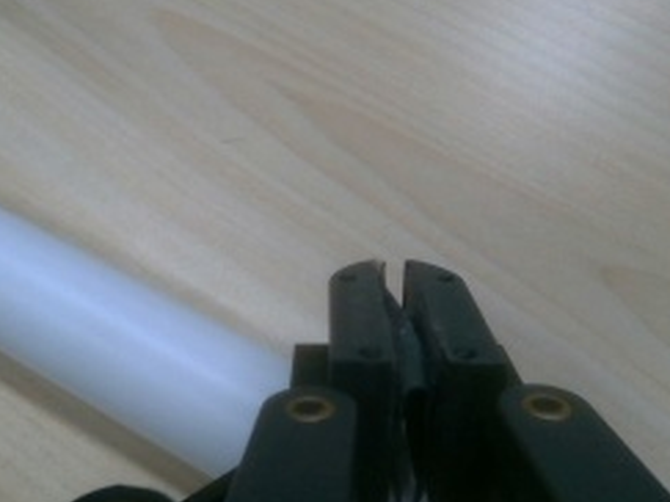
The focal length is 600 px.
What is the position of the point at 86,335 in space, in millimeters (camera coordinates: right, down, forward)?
(-40, 14, 96)

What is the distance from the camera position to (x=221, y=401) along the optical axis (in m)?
0.090

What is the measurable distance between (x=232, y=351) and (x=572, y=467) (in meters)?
0.055

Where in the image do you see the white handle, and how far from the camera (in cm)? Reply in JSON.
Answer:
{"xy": [4, 282], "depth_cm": 10.4}

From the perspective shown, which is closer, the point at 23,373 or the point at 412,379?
the point at 412,379

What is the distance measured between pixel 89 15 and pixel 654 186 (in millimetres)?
171

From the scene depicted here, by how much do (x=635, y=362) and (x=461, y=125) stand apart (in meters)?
0.077

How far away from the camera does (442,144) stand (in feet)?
0.545

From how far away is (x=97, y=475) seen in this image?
119mm

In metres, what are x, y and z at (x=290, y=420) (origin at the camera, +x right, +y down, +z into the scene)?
(-0.005, 0.019, 0.067)

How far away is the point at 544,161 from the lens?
16.5 cm

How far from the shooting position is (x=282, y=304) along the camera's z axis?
14.0 centimetres

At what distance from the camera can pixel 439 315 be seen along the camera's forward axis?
85mm

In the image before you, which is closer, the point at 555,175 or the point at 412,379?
the point at 412,379

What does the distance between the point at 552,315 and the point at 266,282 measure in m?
0.069

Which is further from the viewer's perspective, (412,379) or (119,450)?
(119,450)

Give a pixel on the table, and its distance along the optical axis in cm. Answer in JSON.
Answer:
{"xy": [646, 147], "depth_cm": 17.1}

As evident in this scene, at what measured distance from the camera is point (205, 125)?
6.45 inches

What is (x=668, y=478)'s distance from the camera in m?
0.126
